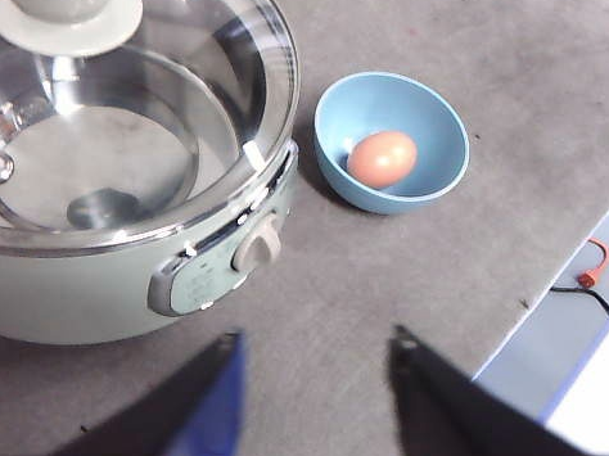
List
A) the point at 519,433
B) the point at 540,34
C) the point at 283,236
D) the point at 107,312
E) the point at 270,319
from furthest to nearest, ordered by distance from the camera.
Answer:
the point at 540,34
the point at 283,236
the point at 270,319
the point at 107,312
the point at 519,433

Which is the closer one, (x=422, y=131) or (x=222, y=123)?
(x=222, y=123)

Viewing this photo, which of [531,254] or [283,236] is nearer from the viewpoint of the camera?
[283,236]

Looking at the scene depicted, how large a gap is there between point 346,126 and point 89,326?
254 mm

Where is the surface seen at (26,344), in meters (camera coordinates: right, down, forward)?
(-0.170, 0.072, 0.363)

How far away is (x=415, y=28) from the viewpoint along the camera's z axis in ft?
1.870

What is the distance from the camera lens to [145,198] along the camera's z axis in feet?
1.256

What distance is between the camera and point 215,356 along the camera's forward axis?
0.372ft

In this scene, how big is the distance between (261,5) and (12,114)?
6.79 inches

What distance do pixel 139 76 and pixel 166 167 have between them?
0.204 ft

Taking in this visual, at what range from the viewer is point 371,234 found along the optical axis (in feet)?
1.465

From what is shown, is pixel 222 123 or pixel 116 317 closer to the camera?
pixel 116 317

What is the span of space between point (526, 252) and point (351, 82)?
19.4cm

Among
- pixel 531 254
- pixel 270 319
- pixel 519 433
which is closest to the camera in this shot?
pixel 519 433

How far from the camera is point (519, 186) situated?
19.54 inches

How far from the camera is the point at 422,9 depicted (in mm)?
585

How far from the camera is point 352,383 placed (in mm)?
387

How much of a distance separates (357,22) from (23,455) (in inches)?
17.61

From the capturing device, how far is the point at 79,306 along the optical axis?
28.9 cm

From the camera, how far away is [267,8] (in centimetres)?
34.9

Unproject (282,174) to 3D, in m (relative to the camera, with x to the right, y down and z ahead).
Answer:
(-0.012, -0.030, 0.318)

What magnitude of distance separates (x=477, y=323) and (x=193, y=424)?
0.365 meters

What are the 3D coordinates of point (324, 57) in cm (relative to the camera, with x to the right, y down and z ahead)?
(1.8, -15.5, 52.8)
